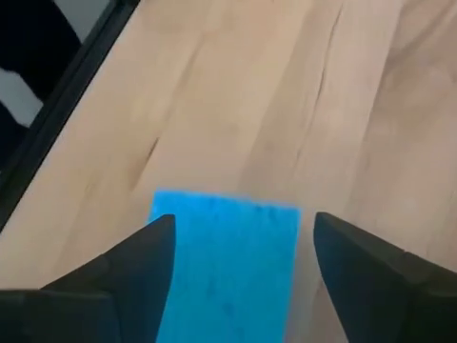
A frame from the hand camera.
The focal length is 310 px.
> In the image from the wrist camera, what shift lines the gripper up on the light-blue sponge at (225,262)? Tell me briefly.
Move 8 mm left and 17 mm down to align with the light-blue sponge at (225,262).
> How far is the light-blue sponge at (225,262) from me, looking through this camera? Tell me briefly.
That's 117 mm.
